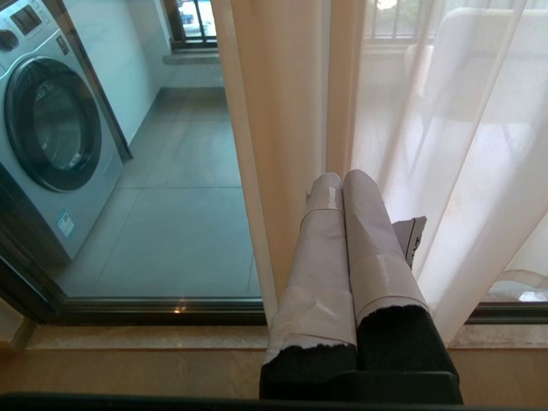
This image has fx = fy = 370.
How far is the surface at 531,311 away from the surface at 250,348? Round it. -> 101cm
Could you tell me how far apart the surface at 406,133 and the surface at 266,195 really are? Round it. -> 28cm
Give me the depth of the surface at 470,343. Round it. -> 120cm
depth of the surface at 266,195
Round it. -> 54cm
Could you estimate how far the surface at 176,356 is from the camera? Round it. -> 120cm
